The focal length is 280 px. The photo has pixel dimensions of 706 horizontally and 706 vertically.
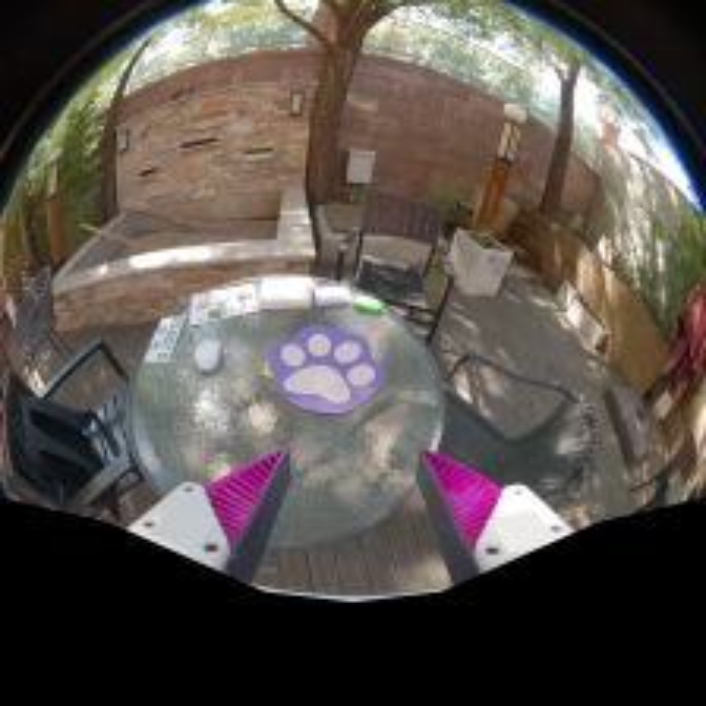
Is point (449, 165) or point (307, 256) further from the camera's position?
point (449, 165)

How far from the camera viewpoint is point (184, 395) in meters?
0.528

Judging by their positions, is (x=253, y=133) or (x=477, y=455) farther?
(x=253, y=133)

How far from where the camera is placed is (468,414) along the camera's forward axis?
3.307 ft

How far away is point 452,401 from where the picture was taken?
1.022 metres

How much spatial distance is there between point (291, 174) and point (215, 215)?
104.7cm

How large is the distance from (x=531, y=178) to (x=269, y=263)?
179.86 inches

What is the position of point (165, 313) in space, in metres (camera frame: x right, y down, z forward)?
(-1.356, -0.277, 1.635)

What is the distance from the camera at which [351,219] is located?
2.597 metres

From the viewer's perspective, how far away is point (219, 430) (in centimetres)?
49.3

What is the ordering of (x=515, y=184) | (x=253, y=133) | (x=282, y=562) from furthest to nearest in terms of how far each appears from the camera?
(x=515, y=184) → (x=253, y=133) → (x=282, y=562)

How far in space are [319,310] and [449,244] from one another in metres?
2.659

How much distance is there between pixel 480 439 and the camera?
0.942 m

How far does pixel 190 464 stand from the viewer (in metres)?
0.427

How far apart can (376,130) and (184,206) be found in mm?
2559

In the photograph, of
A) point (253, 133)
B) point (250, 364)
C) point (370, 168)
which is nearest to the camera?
point (250, 364)

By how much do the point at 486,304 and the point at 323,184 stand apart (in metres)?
2.221

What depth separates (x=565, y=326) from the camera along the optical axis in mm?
2431

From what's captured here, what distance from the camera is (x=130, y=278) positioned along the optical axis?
133.8cm

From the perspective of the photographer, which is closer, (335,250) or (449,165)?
(335,250)

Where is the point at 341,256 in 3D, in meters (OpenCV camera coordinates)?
(-0.055, -0.455, 1.267)

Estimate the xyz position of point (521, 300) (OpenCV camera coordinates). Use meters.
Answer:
(1.832, -0.557, 2.568)

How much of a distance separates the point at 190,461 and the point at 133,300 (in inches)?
68.23
